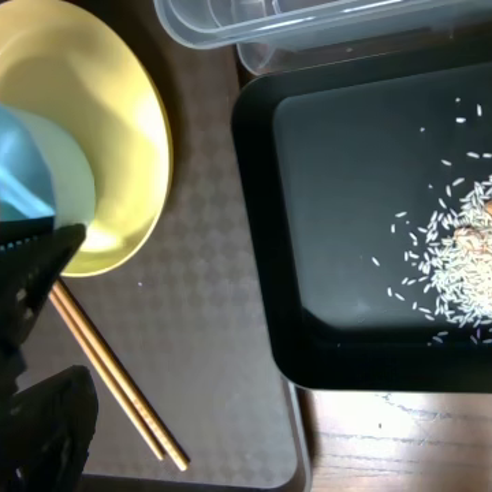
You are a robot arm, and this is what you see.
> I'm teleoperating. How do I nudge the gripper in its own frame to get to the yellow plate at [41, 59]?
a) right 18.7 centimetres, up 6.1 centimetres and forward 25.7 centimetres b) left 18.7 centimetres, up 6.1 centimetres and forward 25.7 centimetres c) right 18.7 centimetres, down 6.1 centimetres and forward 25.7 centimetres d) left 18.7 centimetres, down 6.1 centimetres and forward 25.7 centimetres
b) left 18.7 centimetres, up 6.1 centimetres and forward 25.7 centimetres
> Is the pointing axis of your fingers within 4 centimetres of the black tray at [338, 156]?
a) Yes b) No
a) Yes
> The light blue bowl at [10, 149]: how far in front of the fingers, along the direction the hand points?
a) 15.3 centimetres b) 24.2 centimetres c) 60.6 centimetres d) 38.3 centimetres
b) 24.2 centimetres
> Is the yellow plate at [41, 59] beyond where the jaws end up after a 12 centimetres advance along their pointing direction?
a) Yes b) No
a) Yes
